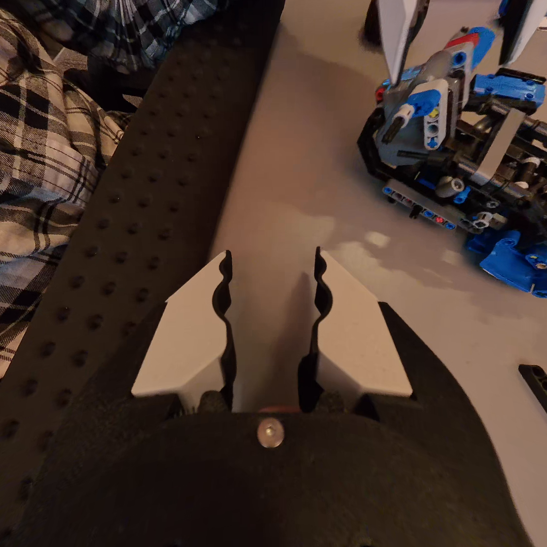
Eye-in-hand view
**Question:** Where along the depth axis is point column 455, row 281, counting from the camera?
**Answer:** 159 millimeters

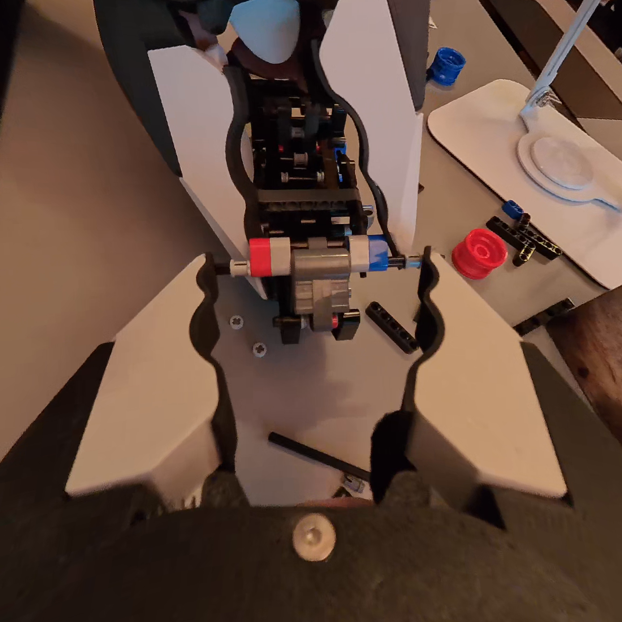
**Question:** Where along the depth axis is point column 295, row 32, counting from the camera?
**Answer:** 128 millimeters

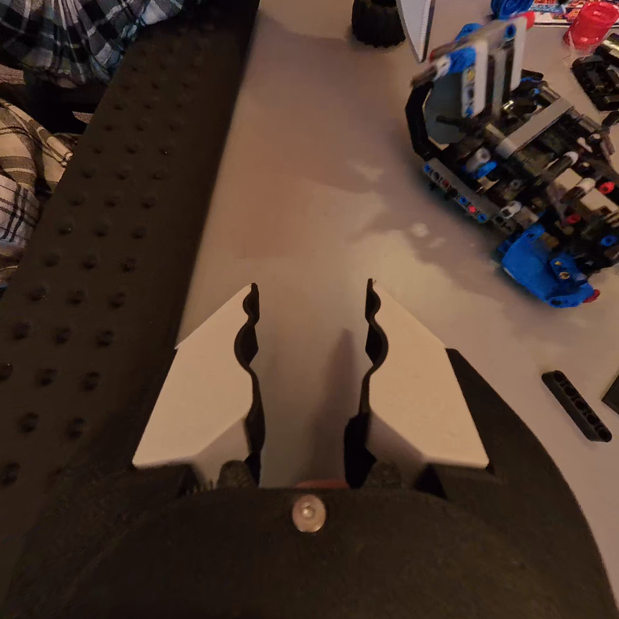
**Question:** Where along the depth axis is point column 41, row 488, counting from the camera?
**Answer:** 128 millimeters

